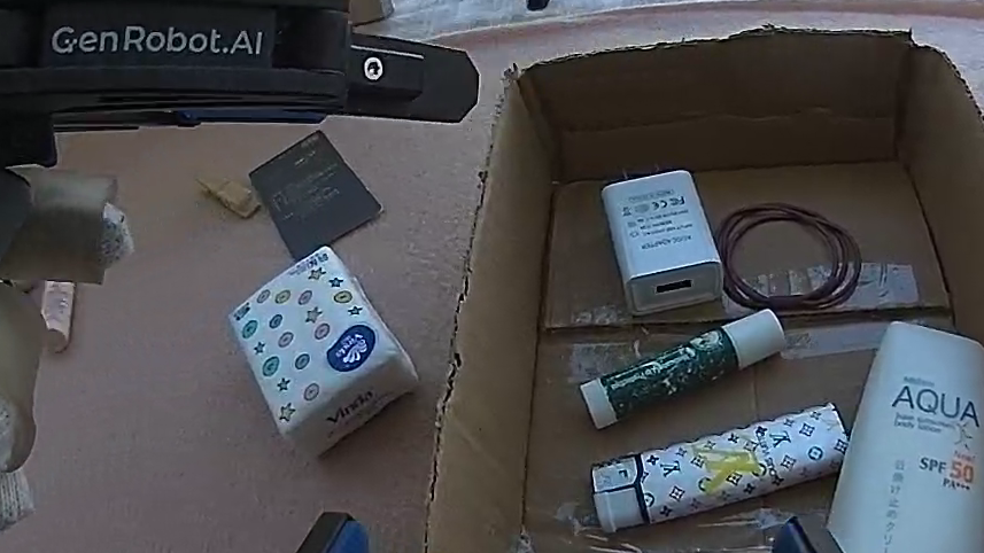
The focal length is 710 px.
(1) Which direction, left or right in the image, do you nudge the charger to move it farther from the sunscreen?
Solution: left
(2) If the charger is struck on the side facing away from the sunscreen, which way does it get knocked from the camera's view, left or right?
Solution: right
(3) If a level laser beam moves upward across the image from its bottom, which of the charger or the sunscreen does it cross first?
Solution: the sunscreen
